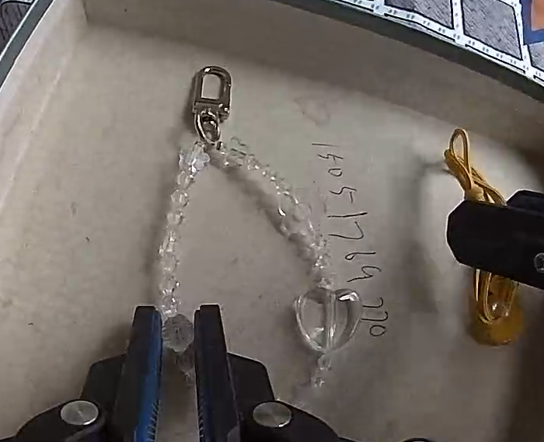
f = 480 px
Question: Is pixel <99, 259> less than 2.8 inches from the camera? (yes/no)
Answer: No

Question: Is pixel <120, 30> less than 3 inches from the camera? (yes/no)
Answer: No

Question: Is pixel <55, 80> less than 10 inches from the camera? (yes/no)
Answer: Yes

